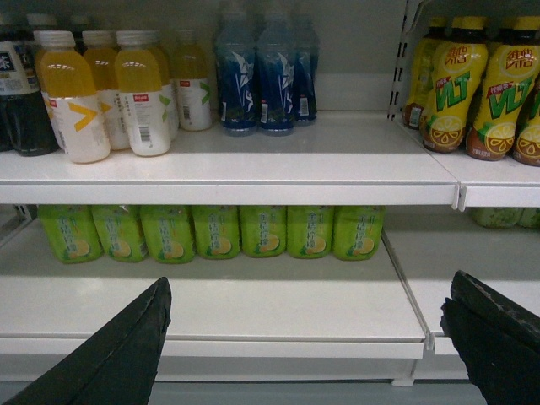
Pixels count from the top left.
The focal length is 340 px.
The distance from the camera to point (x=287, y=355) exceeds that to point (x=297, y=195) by 9 cm.
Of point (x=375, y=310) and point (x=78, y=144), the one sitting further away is point (x=375, y=310).
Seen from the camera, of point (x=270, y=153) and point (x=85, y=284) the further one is point (x=85, y=284).
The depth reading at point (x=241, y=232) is 73 cm.
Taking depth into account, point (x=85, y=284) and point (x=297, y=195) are 49 cm apart.
